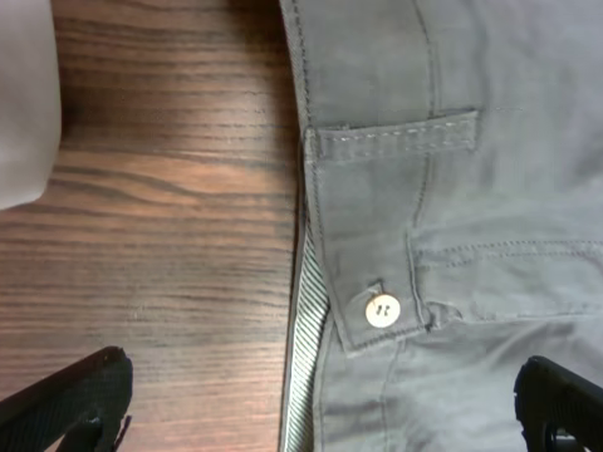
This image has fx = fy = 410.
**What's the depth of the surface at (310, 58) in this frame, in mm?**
142 mm

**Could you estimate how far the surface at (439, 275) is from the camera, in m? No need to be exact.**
0.18 m

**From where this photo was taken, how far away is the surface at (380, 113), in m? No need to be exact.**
0.15 m

